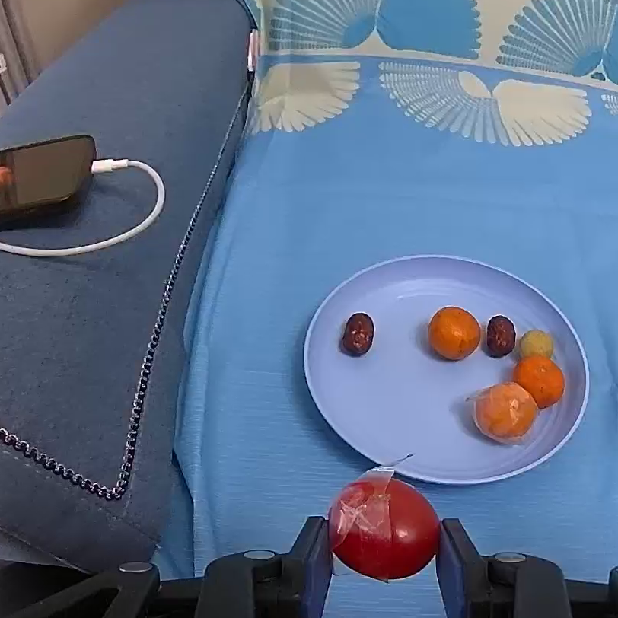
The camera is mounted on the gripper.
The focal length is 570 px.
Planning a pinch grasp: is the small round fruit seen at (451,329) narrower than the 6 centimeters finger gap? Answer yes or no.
yes
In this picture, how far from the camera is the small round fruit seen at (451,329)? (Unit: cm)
39.3
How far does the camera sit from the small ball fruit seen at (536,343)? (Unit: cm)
40.0
